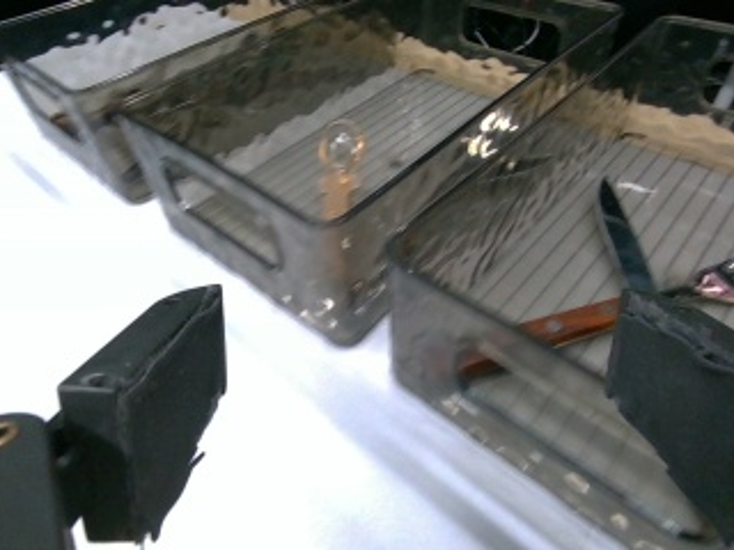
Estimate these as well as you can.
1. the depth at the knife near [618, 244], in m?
Around 0.252 metres.
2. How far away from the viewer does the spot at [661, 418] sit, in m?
That's 0.081 metres.
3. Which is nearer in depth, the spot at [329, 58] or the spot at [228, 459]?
the spot at [228, 459]
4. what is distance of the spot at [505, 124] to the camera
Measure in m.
Roughly 0.242 metres from the viewpoint.
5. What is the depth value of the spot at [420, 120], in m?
Looks like 0.364 metres.
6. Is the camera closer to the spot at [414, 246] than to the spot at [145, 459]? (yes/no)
No
